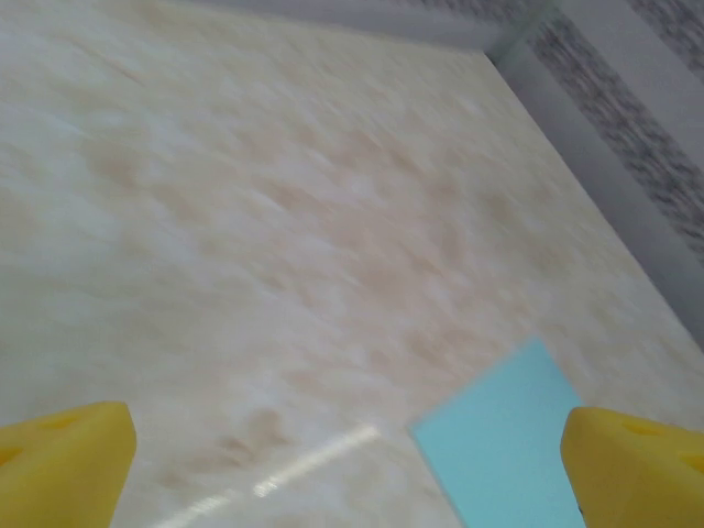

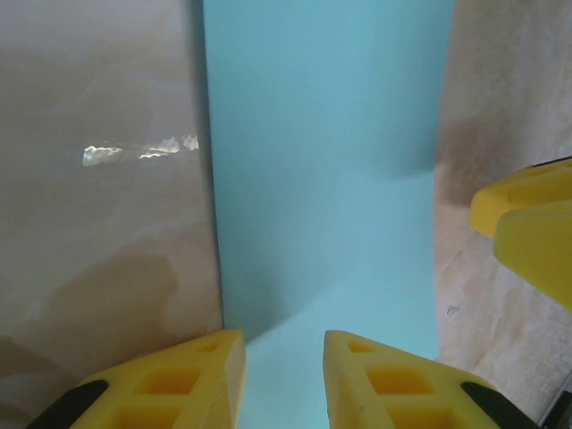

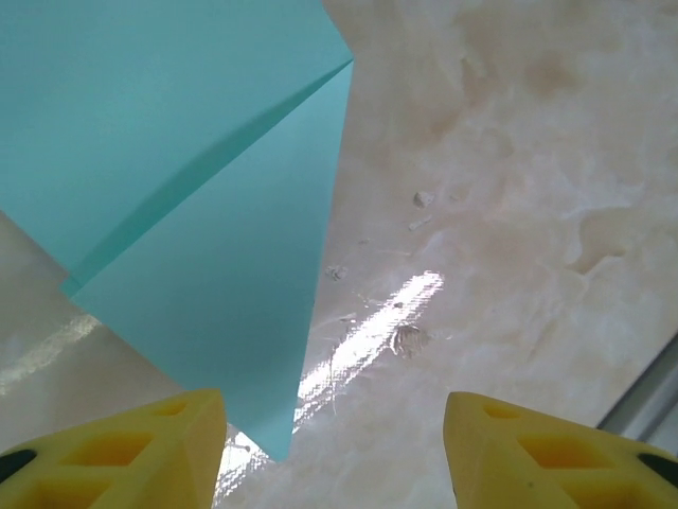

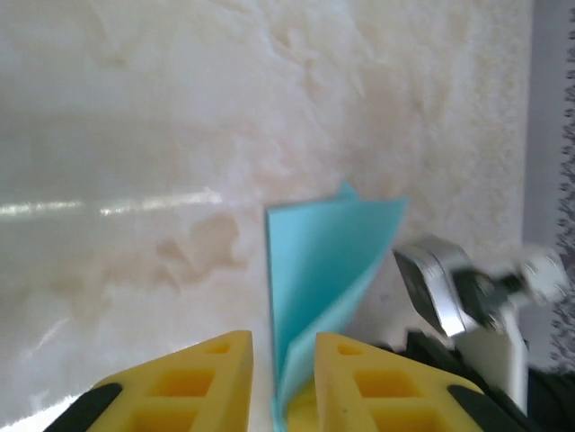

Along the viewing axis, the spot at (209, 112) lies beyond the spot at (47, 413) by 3.4 centimetres.
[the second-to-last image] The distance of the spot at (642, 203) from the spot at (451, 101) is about 12.0 centimetres.
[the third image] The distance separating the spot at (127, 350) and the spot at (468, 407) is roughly 10.8 centimetres.
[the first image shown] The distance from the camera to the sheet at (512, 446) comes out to 34.6 centimetres.
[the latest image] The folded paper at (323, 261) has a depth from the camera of 20.1 centimetres.
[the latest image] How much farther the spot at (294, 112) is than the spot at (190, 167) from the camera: 3.9 centimetres.
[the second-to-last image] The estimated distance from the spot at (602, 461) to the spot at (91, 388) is 13.7 centimetres.
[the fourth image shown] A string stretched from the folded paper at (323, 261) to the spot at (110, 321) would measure 11.5 centimetres.
